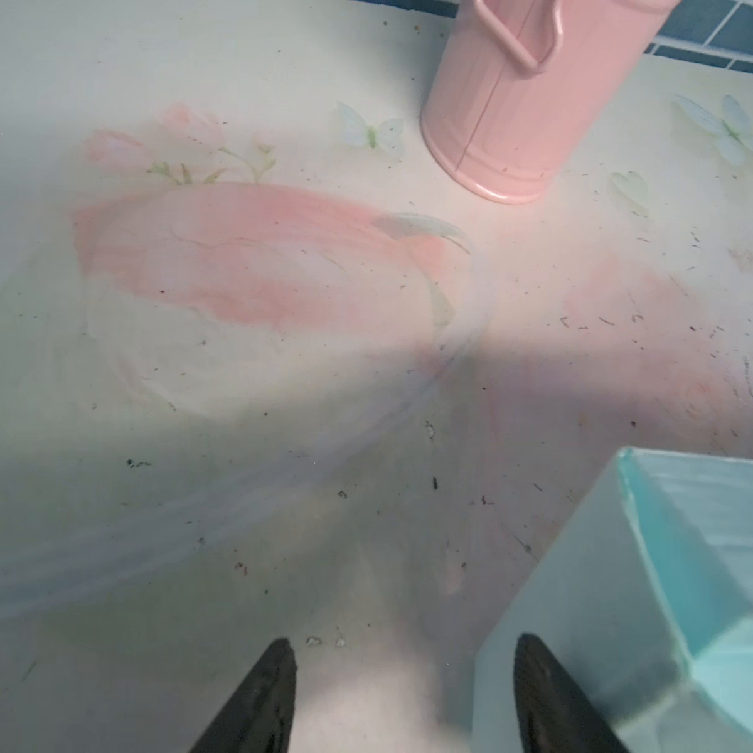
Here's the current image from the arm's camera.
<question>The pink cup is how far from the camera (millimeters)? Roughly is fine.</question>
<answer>192 millimetres</answer>
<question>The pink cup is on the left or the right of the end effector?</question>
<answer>right</answer>
